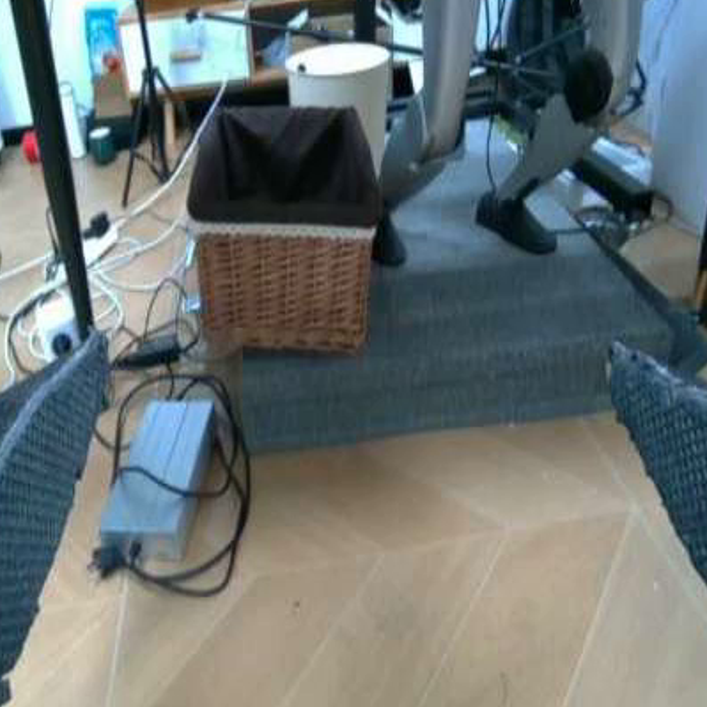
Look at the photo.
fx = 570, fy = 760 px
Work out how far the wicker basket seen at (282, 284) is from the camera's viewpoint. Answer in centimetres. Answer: About 99.1 centimetres
